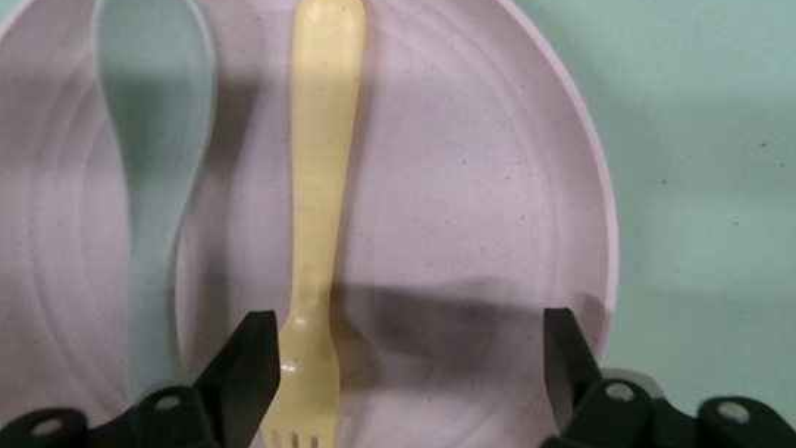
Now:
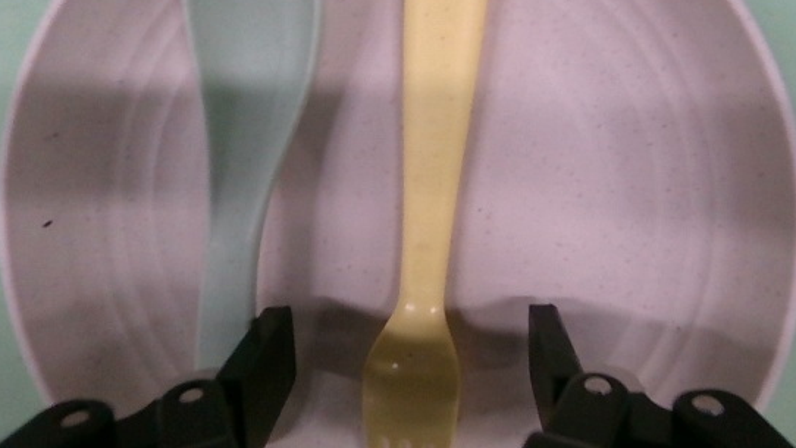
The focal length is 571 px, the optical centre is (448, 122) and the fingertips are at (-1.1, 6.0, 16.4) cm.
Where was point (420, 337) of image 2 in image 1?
[306, 343]
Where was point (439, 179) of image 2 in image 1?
[322, 210]
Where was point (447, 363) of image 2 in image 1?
[328, 365]
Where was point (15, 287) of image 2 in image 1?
out of view
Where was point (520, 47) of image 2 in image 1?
[395, 93]
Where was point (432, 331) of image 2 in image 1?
[316, 338]
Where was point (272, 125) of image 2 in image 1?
[182, 162]
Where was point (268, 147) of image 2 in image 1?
[174, 182]
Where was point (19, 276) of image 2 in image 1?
out of view
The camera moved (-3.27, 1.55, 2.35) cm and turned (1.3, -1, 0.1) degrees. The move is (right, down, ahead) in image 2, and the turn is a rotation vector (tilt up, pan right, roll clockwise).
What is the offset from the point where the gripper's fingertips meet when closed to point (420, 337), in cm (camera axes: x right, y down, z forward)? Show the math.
Same point in image 1: (306, 343)
Lens distortion: small
Corrected for the turn = (306, 343) rotated by (-1.3, 1, -0.1) degrees = (316, 357)
Parallax in x = 316 − 420 = -104 px
Pixels from centre = 316 − 448 = -132 px
Depth = (focal length × move right − pixels from centre × move ahead) / parallax = (571 × (-3.27) − (-132) × 2.35) / (-104) = (-1867.17 − (-310.2)) / (-104) = -1556.97 / (-104) = 15.0 cm
Right of the camera = (x − centre x) × depth / focal length = (420 − 448) × 15.0 / 571 = -0.7 cm
Down from the camera = (y − centre y) × depth / focal length = (337 − 122) × 15.0 / 571 = 5.6 cm
From the fingertips = (right, down, depth) − fingertips = (-0.7, 5.6, 15.0) − (-1.1, 6.0, 16.4) = (0.4, -0.4, -1.4) cm
Between the fingers? yes
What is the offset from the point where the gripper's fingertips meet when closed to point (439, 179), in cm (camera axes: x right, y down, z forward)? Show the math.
Same point in image 1: (322, 210)
Lens distortion: small
Corrected for the turn = (322, 210) rotated by (-1.3, 1, -0.1) degrees = (332, 223)
Parallax in x = 332 − 439 = -107 px
Pixels from centre = 332 − 448 = -116 px
Depth = (focal length × move right − pixels from centre × move ahead) / parallax = (571 × (-3.27) − (-116) × 2.35) / (-107) = (-1867.17 − (-272.6)) / (-107) = -1594.57 / (-107) = 14.9 cm
Right of the camera = (x − centre x) × depth / focal length = (439 − 448) × 14.9 / 571 = -0.2 cm
Down from the camera = (y − centre y) × depth / focal length = (179 − 122) × 14.9 / 571 = 1.5 cm
From the fingertips = (right, down, depth) − fingertips = (-0.2, 1.5, 14.9) − (-1.1, 6.0, 16.4) = (0.9, -4.5, -1.5) cm
Between the fingers? no
